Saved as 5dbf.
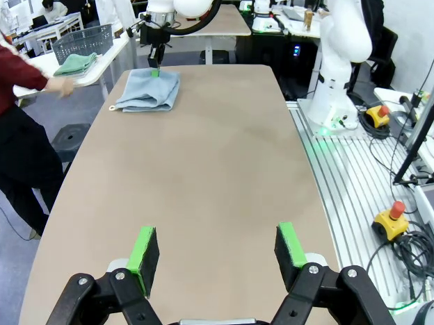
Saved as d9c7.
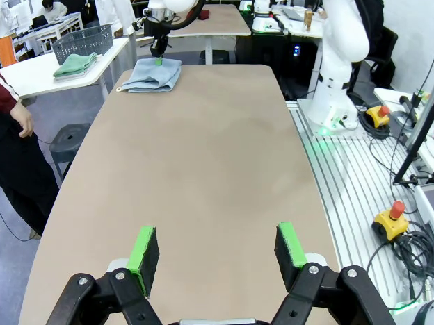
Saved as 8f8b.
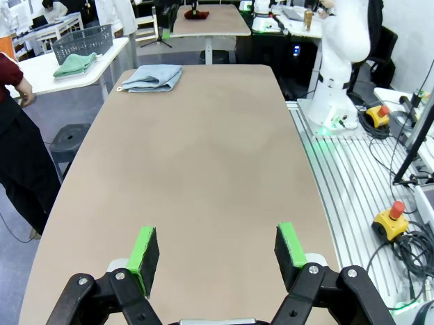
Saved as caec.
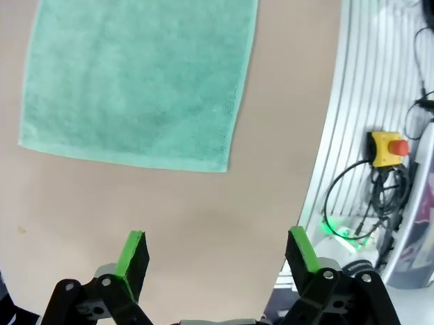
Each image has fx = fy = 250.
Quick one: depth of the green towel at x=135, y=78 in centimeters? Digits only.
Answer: 32.1
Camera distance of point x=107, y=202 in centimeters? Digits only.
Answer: 36.5
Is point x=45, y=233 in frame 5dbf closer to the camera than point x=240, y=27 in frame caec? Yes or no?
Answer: no
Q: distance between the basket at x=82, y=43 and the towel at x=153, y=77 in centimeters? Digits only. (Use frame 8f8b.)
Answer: 60.3
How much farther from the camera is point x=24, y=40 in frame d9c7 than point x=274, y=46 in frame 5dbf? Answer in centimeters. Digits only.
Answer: 77.2
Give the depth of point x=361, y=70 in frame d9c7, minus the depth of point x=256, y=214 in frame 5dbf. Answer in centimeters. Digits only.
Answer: 263.9
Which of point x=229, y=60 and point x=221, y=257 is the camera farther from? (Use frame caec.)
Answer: point x=221, y=257
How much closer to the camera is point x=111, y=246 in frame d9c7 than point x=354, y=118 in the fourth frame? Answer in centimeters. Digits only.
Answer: 8.7
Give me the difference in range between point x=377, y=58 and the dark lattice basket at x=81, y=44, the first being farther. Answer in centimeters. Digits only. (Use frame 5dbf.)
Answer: 98.4
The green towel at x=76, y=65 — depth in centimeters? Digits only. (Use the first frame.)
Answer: 95.5
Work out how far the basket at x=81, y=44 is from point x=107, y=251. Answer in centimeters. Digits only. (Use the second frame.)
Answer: 109.8
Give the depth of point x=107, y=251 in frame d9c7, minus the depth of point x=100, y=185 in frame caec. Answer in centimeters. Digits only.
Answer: 6.9
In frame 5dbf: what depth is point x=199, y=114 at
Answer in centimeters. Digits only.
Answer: 71.7
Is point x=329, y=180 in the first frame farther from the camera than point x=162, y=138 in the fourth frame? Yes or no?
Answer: yes
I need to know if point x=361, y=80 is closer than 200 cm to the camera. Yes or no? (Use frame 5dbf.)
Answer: no
